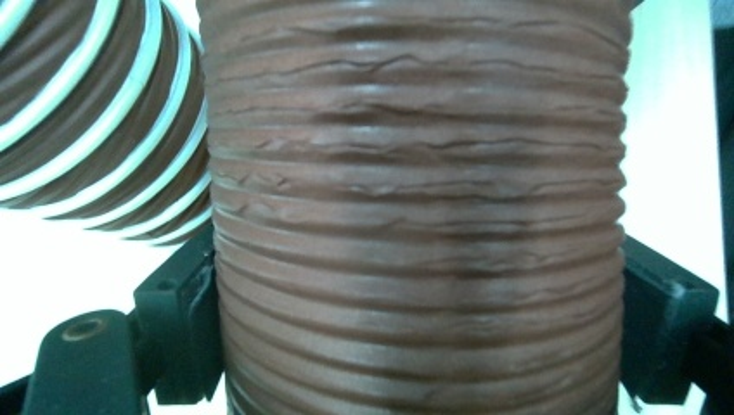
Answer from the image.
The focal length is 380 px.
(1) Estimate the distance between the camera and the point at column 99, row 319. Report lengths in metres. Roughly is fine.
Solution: 0.06
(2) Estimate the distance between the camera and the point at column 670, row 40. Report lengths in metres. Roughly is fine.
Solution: 0.17
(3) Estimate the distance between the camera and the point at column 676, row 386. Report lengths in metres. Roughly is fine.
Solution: 0.06
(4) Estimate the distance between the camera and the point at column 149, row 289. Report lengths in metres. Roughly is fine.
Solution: 0.06
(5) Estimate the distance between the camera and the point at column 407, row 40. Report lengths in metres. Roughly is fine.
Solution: 0.05
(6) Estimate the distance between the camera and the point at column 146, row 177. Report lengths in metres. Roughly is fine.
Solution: 0.12
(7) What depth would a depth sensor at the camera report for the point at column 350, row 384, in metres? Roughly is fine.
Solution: 0.05
